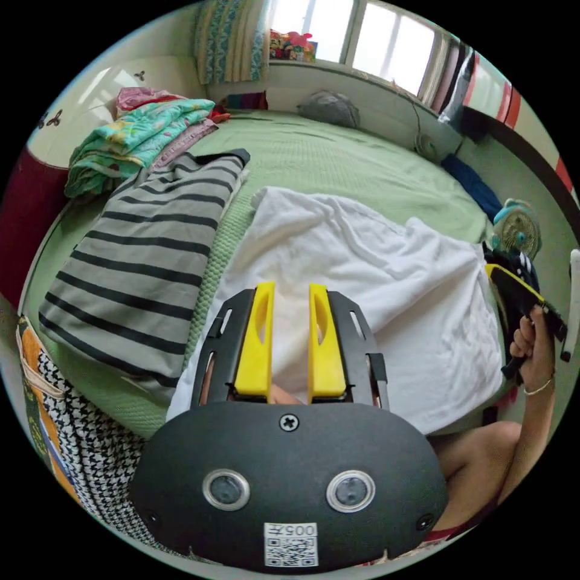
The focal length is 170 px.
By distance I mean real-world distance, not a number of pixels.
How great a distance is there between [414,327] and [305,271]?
0.514 ft

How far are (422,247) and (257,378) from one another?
0.281 metres

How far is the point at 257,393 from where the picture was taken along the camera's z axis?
0.062 m

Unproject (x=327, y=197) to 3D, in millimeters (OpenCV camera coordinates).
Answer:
(51, -144, 222)

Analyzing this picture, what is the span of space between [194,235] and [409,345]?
0.912ft

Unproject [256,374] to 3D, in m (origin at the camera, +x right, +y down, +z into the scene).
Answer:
(-0.016, 0.034, 0.067)

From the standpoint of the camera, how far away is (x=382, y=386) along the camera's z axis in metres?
0.063

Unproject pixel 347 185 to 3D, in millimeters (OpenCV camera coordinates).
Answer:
(109, -217, 286)

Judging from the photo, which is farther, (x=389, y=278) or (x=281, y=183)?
(x=281, y=183)

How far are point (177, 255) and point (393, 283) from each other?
24.8cm

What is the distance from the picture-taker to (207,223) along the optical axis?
168 mm

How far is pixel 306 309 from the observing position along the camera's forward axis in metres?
0.171

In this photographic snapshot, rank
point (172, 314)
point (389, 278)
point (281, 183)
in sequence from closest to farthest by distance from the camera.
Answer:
point (172, 314) → point (389, 278) → point (281, 183)

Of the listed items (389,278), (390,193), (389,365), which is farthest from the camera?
(390,193)

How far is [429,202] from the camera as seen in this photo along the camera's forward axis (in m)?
0.343

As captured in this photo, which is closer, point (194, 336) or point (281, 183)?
point (194, 336)

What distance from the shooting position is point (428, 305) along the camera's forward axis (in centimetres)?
19.6

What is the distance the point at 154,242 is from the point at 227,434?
196 mm

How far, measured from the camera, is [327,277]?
187mm

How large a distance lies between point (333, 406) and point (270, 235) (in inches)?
6.95

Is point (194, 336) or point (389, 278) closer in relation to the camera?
point (194, 336)

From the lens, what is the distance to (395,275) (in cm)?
19.2

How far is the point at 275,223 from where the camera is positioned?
18.3 cm
